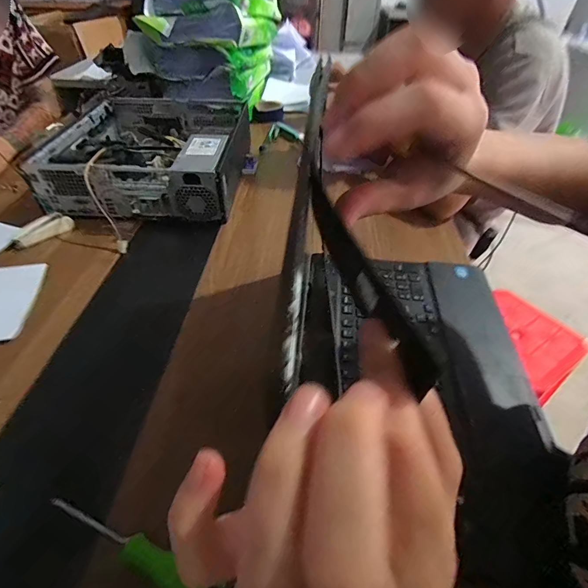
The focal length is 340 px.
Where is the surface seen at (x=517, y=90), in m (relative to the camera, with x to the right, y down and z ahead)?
(0.373, -0.339, 0.580)

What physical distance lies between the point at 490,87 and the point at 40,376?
80.6 cm

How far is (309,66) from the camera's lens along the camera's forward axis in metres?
1.517

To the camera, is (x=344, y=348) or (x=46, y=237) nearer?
(x=344, y=348)

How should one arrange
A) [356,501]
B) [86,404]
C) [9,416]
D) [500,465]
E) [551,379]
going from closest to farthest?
[356,501]
[500,465]
[9,416]
[86,404]
[551,379]

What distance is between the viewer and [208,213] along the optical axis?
62.0 cm

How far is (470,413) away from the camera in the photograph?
36.1 centimetres

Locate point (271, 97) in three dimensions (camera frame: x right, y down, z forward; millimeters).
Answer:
(-83, -729, 1284)

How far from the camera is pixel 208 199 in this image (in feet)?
1.986

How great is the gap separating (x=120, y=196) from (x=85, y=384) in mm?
344

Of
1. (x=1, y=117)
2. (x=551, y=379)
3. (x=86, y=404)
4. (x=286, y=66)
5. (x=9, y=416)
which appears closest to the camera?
(x=9, y=416)

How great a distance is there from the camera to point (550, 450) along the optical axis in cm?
32.8

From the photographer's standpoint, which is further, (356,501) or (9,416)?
(9,416)

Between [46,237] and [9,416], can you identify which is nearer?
[9,416]

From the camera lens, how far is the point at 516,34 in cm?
61.7

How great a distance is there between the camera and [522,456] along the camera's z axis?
328 millimetres

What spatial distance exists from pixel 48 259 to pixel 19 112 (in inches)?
24.46

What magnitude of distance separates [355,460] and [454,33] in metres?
0.901

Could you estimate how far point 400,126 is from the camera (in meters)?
0.138

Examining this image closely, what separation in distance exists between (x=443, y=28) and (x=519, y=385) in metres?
0.723

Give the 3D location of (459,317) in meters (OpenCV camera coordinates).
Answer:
(0.216, 0.031, 0.447)

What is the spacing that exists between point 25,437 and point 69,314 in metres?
0.170

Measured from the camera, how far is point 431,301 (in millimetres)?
463
